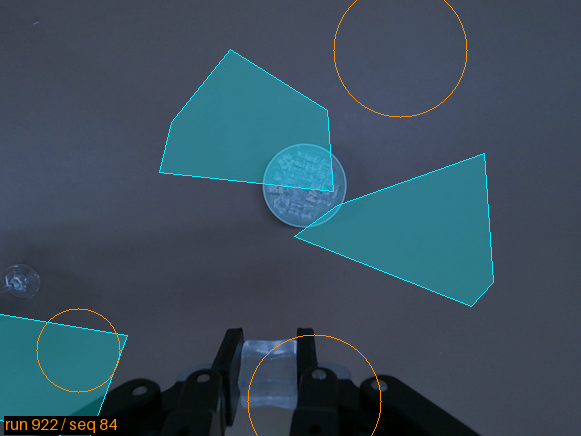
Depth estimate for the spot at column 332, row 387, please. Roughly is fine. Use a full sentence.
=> The range from the camera to the spot at column 332, row 387 is 110mm.
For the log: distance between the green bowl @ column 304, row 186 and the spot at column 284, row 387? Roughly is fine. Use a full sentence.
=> Taking depth into account, the green bowl @ column 304, row 186 and the spot at column 284, row 387 are 463mm apart.
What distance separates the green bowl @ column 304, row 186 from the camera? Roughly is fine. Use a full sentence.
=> In this image, the depth of the green bowl @ column 304, row 186 is roughly 584mm.
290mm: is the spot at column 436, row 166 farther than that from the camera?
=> Yes
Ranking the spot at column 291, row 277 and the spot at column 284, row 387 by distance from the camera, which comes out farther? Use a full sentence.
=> Of the two, the spot at column 291, row 277 and the spot at column 284, row 387, the farther is the spot at column 291, row 277.
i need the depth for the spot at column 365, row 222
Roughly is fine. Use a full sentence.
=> The distance between the lens and the spot at column 365, row 222 is 623mm.
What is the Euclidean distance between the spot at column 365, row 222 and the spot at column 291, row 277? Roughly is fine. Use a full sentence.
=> Going straight from the spot at column 365, row 222 to the spot at column 291, row 277 covers 168mm.
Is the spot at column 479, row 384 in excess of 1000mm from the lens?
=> No
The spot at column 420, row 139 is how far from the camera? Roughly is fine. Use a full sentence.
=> The spot at column 420, row 139 has a depth from the camera of 598mm.
